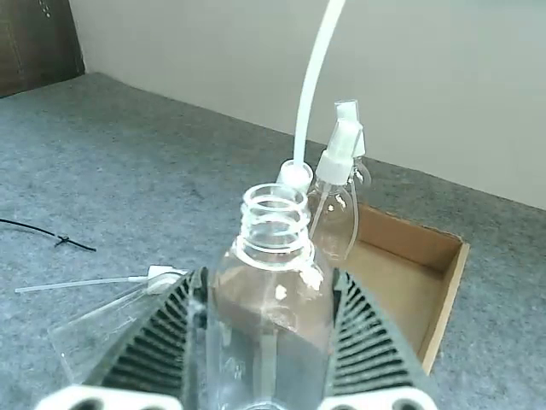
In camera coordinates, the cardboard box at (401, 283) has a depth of 13.2 in.
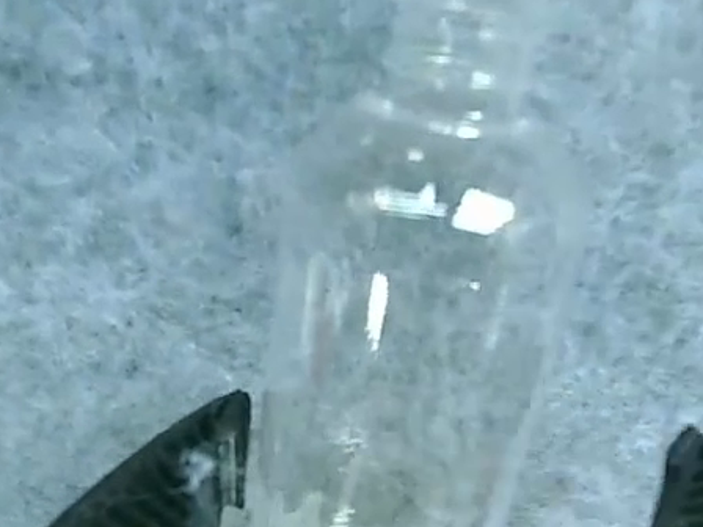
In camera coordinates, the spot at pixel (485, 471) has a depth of 5.5 in.
